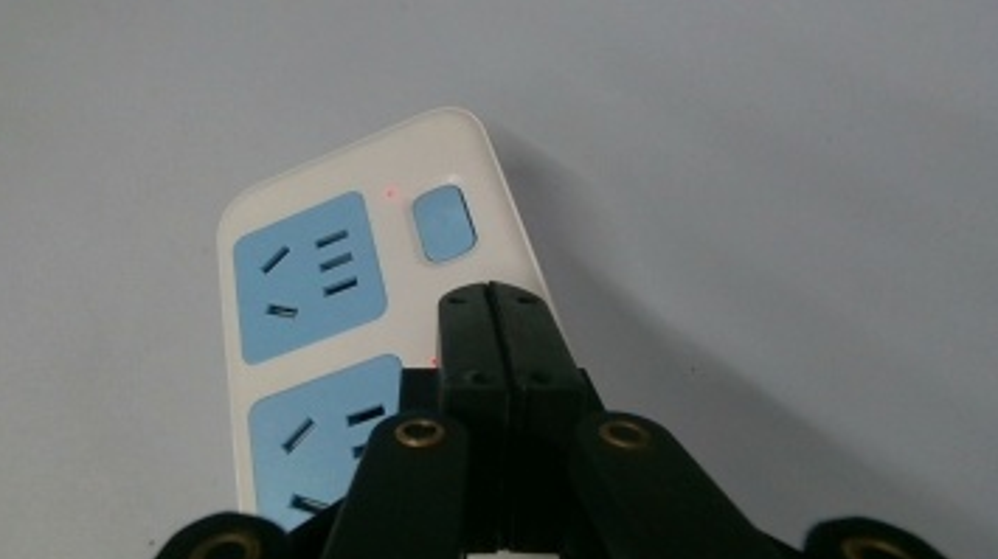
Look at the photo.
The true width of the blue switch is 1.2cm.
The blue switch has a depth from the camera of 13.0cm.
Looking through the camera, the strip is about 12.9cm away.
